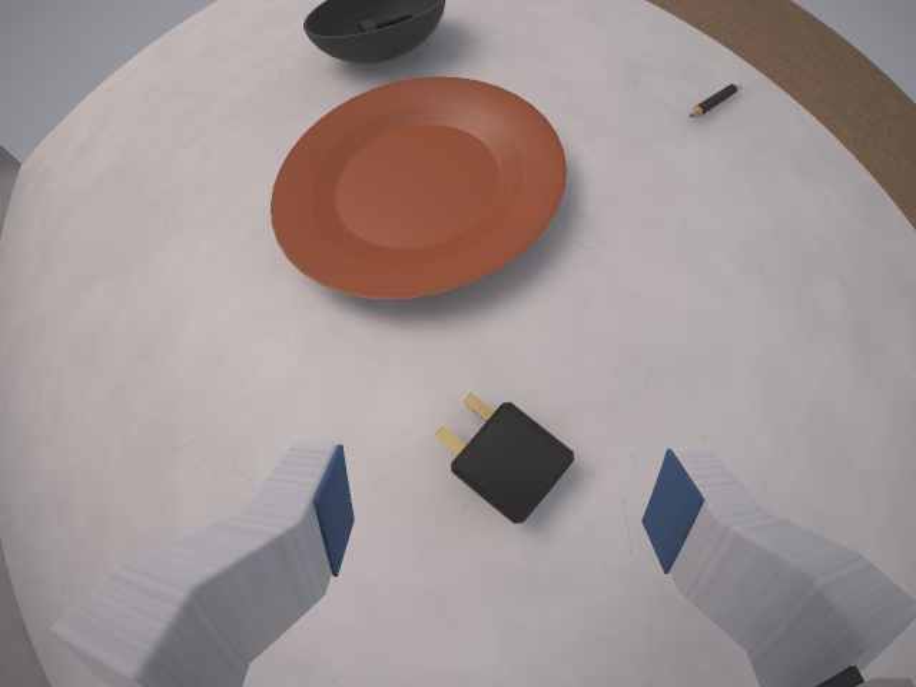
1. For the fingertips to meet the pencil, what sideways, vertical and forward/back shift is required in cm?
right 21.4; up 16.0; forward 27.3
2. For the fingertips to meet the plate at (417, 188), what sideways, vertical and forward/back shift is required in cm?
left 4.2; up 5.8; forward 22.3
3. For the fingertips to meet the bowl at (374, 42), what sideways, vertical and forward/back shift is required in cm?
left 8.7; up 19.3; forward 29.0
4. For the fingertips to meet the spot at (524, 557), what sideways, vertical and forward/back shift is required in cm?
right 2.2; down 11.4; forward 7.6
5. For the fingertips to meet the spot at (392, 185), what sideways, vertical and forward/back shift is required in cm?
left 5.9; up 6.1; forward 22.7
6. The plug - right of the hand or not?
yes
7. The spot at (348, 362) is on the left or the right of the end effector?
left
